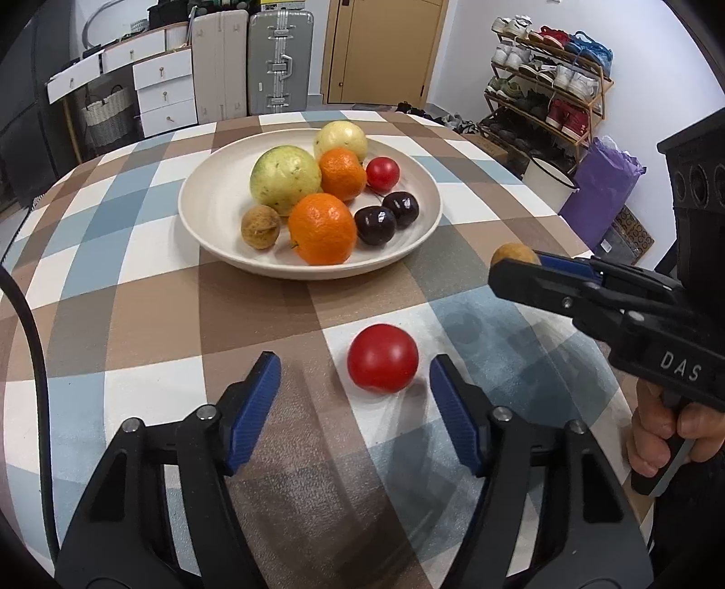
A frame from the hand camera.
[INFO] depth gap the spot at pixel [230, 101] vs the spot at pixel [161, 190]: 122 centimetres
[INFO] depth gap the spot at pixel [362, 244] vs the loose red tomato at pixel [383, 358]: 8 centimetres
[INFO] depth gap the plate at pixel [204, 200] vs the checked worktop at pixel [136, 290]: 5 centimetres
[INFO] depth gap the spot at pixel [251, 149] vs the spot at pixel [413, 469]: 15 centimetres
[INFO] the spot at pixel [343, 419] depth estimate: 13 centimetres
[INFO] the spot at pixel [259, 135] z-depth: 27 centimetres
